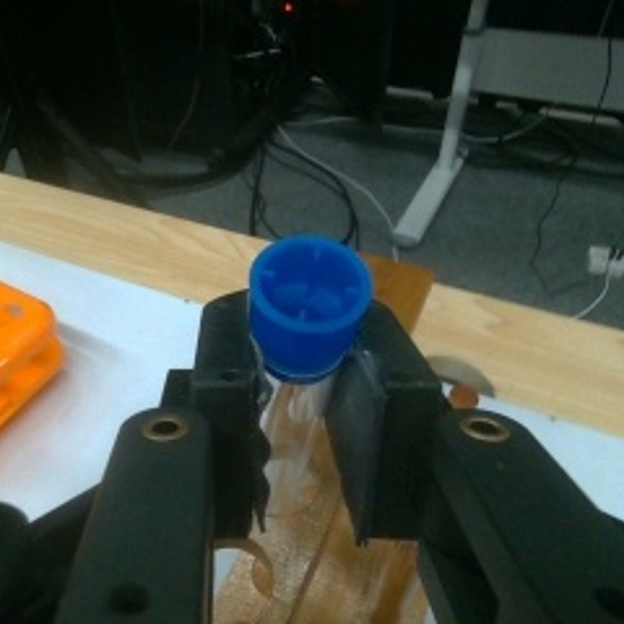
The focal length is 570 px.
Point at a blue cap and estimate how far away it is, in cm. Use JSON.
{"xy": [310, 305], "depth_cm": 8.1}
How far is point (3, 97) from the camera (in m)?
1.434
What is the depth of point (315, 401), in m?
0.091
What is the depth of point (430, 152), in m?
1.720
